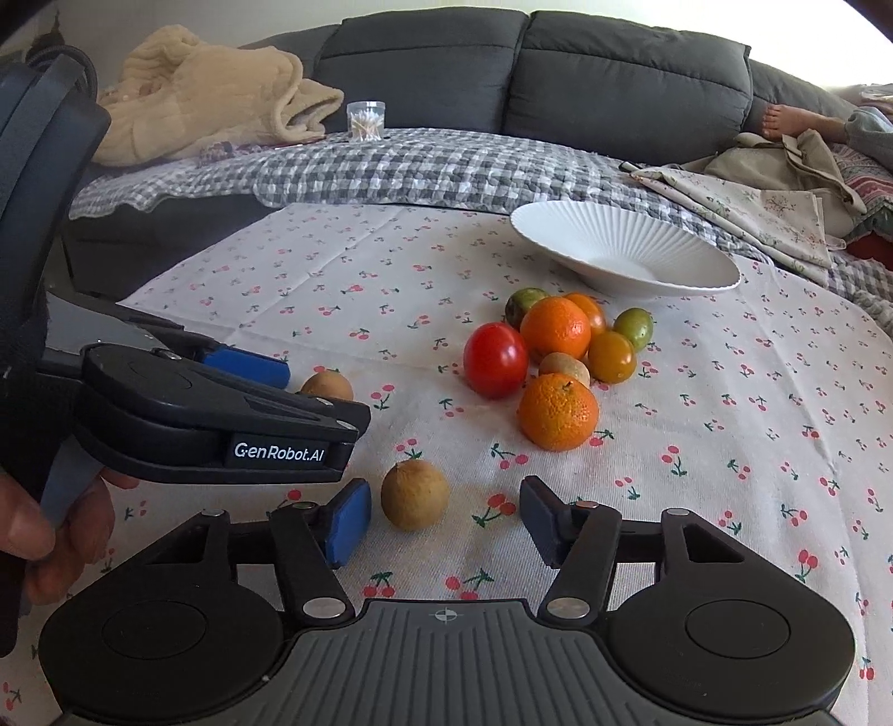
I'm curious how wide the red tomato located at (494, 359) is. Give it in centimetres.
about 3.3 centimeters
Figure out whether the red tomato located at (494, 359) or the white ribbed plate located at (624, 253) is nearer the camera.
the red tomato
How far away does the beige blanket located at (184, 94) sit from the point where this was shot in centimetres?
about 78.3 centimeters
